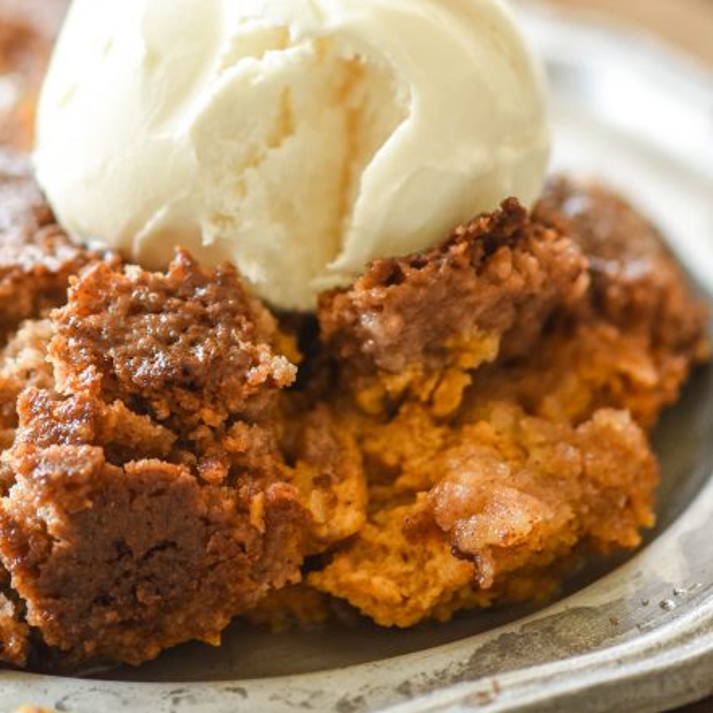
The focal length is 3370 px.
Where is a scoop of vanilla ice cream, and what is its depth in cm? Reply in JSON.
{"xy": [286, 78], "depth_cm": 42.7}
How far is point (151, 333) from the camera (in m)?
0.419
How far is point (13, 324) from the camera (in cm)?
43.4
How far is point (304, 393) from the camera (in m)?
0.432
